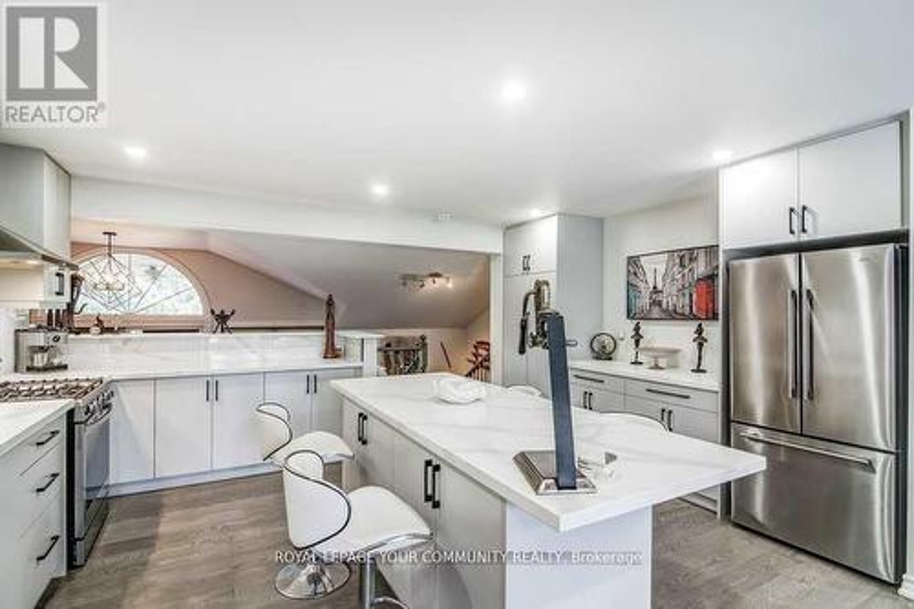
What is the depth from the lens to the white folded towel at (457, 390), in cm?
248.2
